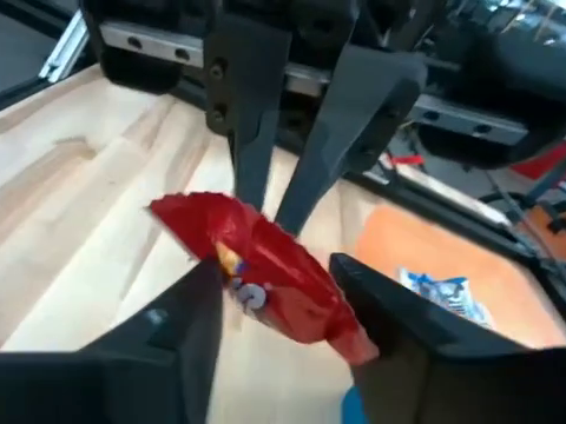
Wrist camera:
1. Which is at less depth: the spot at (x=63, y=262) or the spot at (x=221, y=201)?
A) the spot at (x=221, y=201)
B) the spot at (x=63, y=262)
A
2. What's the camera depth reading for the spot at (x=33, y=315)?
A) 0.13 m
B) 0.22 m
B
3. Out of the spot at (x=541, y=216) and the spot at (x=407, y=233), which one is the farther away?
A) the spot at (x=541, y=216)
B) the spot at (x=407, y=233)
A
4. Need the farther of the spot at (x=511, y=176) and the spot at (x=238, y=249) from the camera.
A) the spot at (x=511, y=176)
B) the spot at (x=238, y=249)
A
